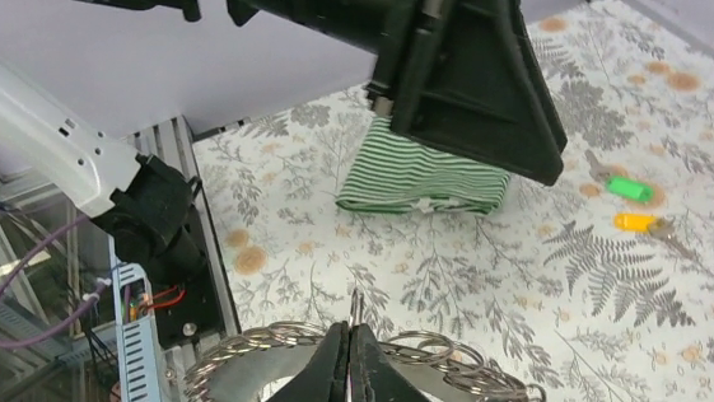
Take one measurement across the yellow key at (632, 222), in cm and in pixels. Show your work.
Physical span ≈ 3.7 cm
Edges: (614, 220), (650, 224)
Apparent span = sqrt((650 - 614)^2 + (224 - 220)^2) = 36 px
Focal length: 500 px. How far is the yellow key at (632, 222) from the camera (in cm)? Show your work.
Distance = focal length * physical span / apparent span = 500 * 3.7 / 36 = 51.4 cm
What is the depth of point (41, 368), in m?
0.86
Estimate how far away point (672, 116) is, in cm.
61.4
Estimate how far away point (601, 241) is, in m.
0.53
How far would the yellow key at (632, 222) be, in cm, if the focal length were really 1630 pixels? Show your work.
Distance = focal length * physical span / apparent span = 1630 * 3.7 / 36 = 167.5 cm
